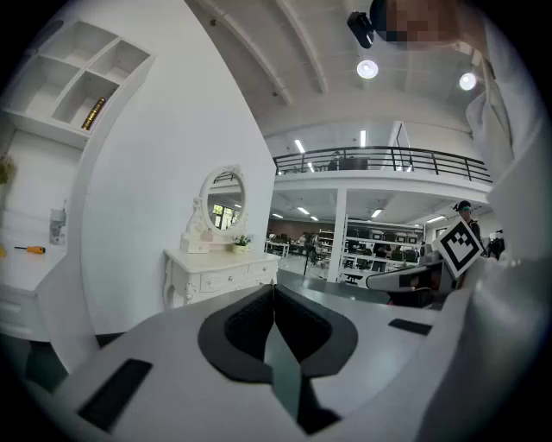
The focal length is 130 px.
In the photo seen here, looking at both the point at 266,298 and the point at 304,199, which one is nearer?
the point at 266,298

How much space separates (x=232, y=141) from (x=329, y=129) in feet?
13.92

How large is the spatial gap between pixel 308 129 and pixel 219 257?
5049 millimetres

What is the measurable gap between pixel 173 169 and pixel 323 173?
346.0 cm

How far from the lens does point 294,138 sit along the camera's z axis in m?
4.41

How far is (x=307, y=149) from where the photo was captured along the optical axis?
14.681ft

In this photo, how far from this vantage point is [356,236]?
2.93 metres

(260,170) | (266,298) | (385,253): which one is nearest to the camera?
(266,298)

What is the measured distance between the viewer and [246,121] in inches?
51.56

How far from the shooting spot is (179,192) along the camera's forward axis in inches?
32.46

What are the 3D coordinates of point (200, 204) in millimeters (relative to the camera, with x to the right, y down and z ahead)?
(-579, -135, 945)

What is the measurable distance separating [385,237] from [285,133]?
472.2 centimetres

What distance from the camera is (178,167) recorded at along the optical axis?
781 millimetres

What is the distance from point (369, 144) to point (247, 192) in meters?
4.73

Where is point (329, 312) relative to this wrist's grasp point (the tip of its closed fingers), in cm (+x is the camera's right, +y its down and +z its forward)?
(2.4, -0.1, -4.8)

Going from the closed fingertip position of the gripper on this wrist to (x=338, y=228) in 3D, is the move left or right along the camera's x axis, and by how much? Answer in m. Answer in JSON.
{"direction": "right", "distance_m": 1.596}

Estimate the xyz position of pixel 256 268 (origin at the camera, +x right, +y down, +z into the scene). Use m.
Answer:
(-0.139, 0.378, 1.009)

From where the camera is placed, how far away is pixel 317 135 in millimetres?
4077

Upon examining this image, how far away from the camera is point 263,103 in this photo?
3.78 metres

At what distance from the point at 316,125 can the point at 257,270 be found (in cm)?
494.2

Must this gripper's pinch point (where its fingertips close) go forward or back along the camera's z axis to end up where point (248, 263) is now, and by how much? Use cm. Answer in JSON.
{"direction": "forward", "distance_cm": 80.3}

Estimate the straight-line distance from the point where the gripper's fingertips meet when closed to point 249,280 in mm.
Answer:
954

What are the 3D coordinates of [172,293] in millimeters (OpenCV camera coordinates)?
(-729, 517, 721)

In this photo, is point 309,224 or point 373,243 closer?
point 373,243

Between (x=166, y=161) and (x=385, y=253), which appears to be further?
(x=385, y=253)

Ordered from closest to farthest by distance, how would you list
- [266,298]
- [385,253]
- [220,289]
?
[266,298]
[220,289]
[385,253]

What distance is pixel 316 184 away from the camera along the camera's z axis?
3.47 m
